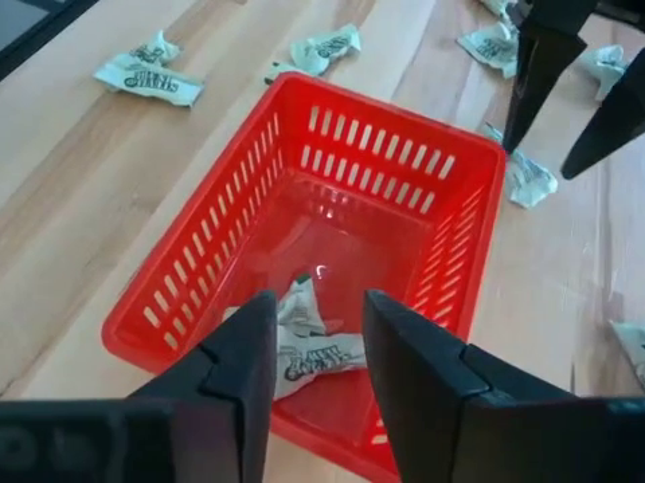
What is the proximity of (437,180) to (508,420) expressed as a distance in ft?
0.614

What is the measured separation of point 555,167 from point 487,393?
0.265 meters

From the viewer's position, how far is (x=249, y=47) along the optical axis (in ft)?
1.004

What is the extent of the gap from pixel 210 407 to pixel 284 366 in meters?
0.129

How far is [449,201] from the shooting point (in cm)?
22.9

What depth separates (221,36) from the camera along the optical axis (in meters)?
0.308

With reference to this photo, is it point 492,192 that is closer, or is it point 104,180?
point 492,192

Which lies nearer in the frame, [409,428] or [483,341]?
[409,428]

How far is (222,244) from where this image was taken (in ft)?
0.653

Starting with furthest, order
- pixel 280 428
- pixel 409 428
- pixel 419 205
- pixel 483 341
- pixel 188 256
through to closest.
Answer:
pixel 419 205
pixel 483 341
pixel 188 256
pixel 280 428
pixel 409 428

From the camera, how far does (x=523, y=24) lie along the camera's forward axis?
208 millimetres

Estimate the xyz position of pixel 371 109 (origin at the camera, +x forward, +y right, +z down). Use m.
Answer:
(0.212, 0.023, -0.063)

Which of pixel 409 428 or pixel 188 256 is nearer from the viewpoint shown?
pixel 409 428

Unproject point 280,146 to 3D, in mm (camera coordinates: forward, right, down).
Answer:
(230, -23, -50)

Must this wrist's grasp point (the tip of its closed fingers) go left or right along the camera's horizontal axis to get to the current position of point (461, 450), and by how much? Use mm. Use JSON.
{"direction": "right", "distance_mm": 17}

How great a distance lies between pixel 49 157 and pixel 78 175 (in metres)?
0.023

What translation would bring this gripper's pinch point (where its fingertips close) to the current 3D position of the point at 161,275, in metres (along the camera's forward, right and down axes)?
(0.048, -0.061, -0.005)

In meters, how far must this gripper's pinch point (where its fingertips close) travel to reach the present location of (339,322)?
0.100

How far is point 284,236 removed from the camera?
228 mm

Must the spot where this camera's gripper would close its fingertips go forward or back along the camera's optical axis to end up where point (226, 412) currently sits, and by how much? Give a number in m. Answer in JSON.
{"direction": "back", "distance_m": 0.053}

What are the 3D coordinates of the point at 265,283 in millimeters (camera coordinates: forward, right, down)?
(214, -28, 21)

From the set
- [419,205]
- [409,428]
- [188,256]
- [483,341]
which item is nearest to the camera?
[409,428]

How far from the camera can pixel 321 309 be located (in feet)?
0.689

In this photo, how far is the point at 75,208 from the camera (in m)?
0.223

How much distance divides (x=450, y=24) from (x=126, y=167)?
27.0 cm

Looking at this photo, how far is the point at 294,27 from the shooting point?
1.064 ft
